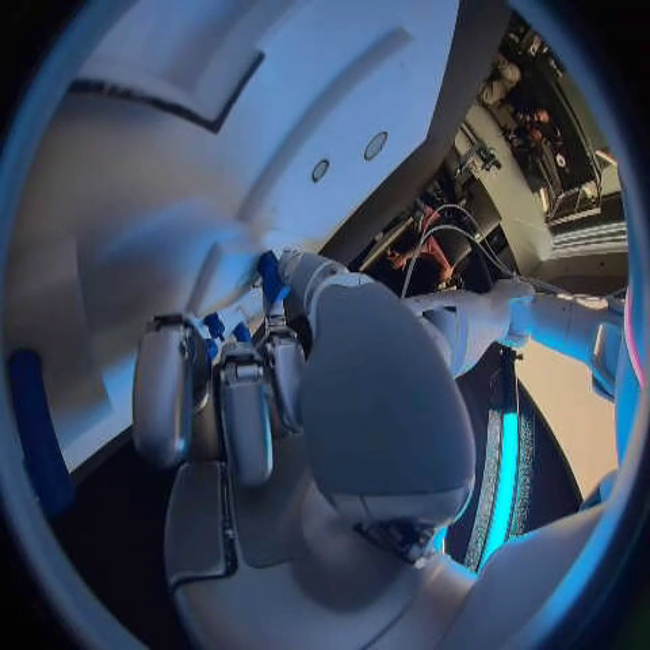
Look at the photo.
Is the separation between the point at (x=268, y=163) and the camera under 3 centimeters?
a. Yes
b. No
b
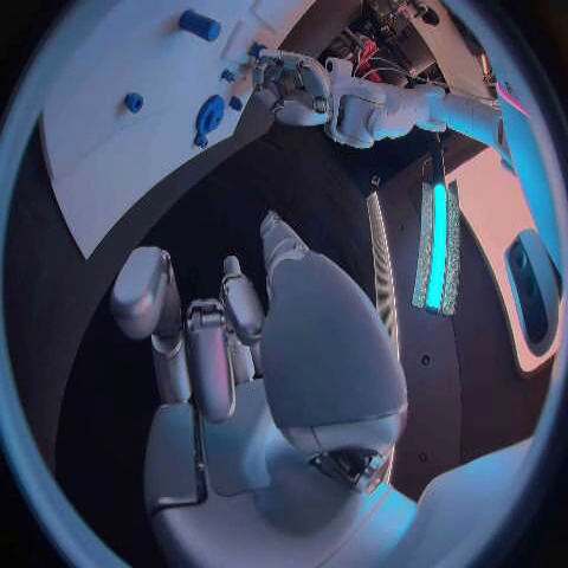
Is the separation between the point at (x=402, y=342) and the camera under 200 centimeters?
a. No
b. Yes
b
